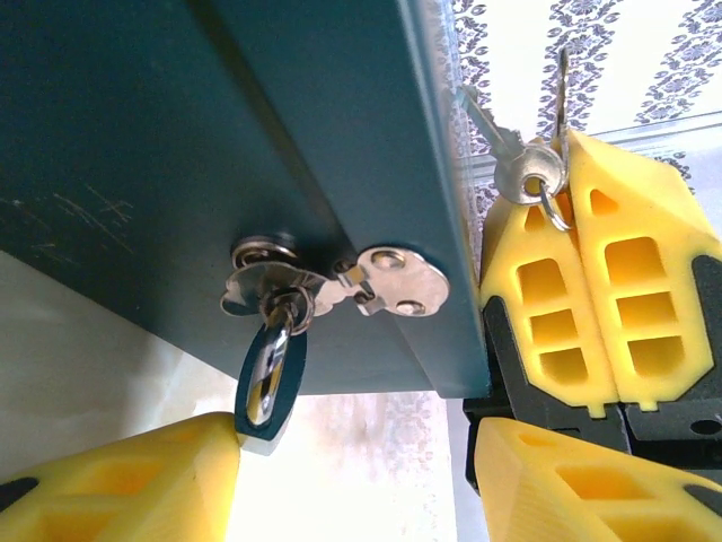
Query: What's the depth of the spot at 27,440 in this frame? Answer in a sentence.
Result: The range from the camera to the spot at 27,440 is 7.4 cm.
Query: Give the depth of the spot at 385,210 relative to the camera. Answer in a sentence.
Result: In this image, the depth of the spot at 385,210 is roughly 5.4 cm.
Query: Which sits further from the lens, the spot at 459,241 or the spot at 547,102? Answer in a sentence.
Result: Comparing how far the spot at 547,102 and the spot at 459,241 are from the camera, the farther is the spot at 547,102.
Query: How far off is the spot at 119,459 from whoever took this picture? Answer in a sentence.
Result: From where the picture was taken, the spot at 119,459 is about 7.1 cm away.
